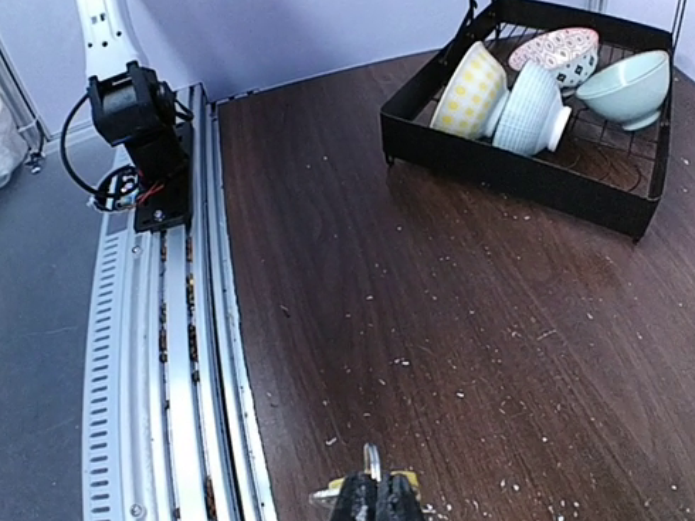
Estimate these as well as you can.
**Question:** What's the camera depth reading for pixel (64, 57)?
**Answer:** 23.7 inches

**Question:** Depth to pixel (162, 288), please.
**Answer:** 18.1 inches

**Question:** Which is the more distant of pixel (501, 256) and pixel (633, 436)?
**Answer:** pixel (501, 256)

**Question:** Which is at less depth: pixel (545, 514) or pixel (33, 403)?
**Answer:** pixel (545, 514)

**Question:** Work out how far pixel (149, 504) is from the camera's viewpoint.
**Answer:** 12.5 inches

